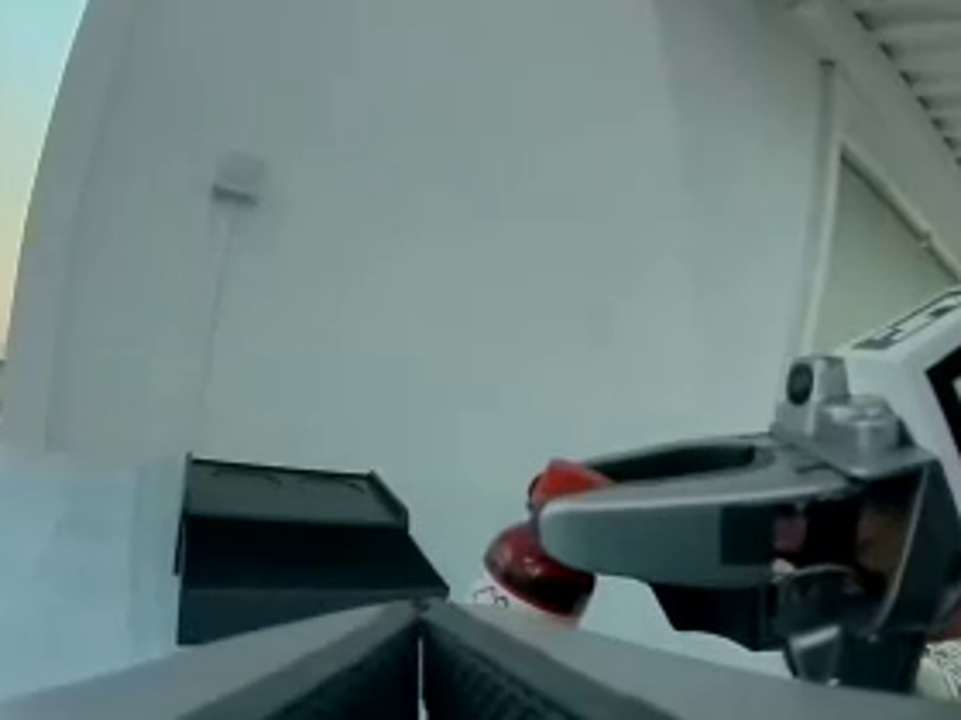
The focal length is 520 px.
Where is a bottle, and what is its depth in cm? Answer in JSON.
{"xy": [537, 550], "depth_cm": 17.2}
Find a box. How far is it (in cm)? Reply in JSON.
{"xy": [293, 543], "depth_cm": 51.6}
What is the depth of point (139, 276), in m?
0.92
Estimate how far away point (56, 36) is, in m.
1.02
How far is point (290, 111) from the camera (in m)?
0.97
